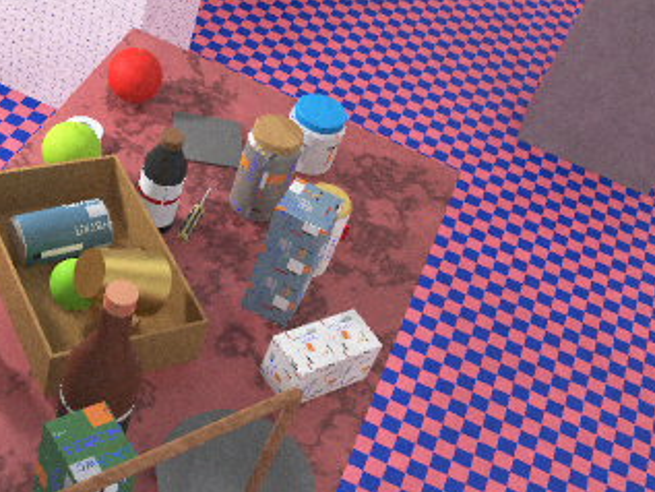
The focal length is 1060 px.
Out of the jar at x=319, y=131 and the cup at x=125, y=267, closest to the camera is the cup.
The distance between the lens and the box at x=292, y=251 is 1.29 m.
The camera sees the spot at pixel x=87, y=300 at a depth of 1.24 m.
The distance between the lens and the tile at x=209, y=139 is 1.59 m.
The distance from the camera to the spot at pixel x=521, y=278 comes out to 2.68 m.
